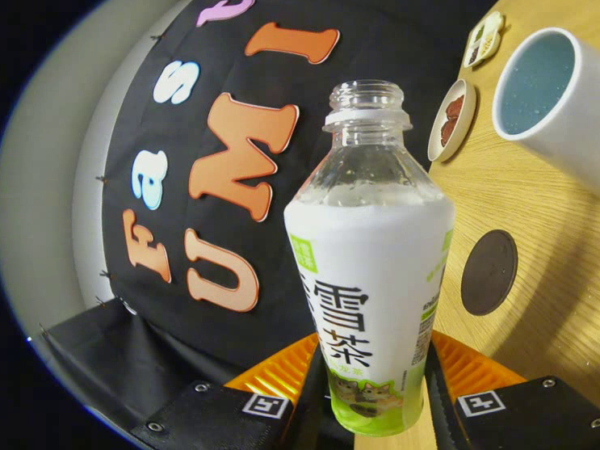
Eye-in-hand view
Report the depth value at point column 157, row 251. Tell me briefly.
Looks like 91.7 centimetres.
Tell me the distance from the viewpoint to the dark round coaster seen at column 488, row 271. Tell me briefly.
Somewhere near 24.4 centimetres.
distance camera point column 381, row 410
Tell me briefly.
Roughly 10.2 centimetres from the viewpoint.
Point column 560, row 236 closer than 6.6 centimetres to the lens?
No
what depth is point column 359, row 271 at
Tell me briefly.
Roughly 7.6 centimetres from the viewpoint.
Which sits closer to the camera, point column 234, row 335 or point column 546, row 329, in this frame? Answer in a sentence.
Point column 546, row 329 is in front.
